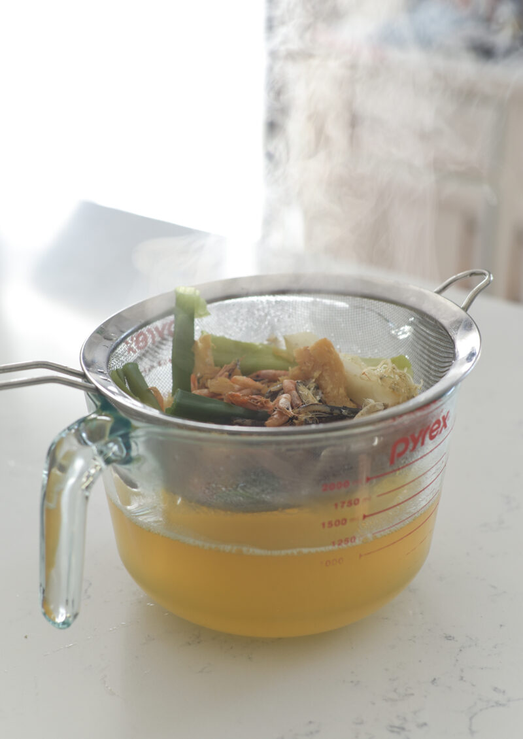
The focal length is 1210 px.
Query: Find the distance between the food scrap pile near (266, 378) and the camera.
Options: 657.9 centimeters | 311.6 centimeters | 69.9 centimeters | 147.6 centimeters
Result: 69.9 centimeters
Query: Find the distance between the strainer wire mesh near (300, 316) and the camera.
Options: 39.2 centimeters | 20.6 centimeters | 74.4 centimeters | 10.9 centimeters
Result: 74.4 centimeters
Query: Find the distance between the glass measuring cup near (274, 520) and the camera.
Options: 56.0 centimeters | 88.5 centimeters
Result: 56.0 centimeters
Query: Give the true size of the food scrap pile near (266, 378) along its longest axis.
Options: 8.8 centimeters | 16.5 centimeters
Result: 16.5 centimeters
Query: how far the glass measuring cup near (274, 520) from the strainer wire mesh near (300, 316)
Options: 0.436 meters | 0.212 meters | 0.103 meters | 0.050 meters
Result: 0.212 meters
